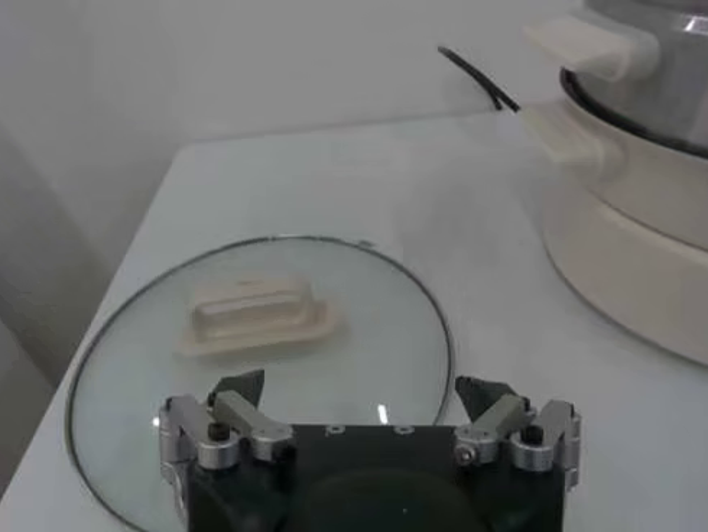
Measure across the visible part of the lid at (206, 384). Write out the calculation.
True span ≈ 28.9 cm
Edge pixels: (66, 443), (428, 293)
Span in the image = √((428 - 66)² + (443 - 293)²) = 392 px
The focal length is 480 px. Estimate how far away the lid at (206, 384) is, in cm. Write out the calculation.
Depth = focal length × true span / span in the image = 480 × 28.9 / 392 = 35.4 cm
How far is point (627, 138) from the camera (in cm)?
29.2
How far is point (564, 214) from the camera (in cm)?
39.3
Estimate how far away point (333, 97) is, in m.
0.653
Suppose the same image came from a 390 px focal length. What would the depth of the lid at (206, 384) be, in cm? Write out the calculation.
Depth = focal length × true span / span in the image = 390 × 28.9 / 392 = 28.8 cm
